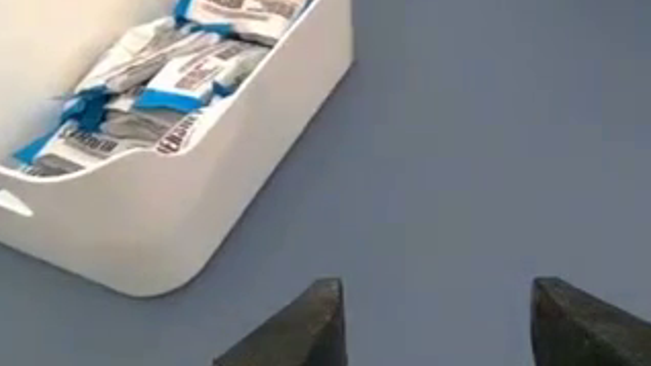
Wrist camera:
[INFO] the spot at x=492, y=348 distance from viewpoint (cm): 23.1
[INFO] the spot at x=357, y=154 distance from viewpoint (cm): 30.8
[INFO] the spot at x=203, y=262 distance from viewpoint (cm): 27.6
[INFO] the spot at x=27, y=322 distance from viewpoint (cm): 27.7
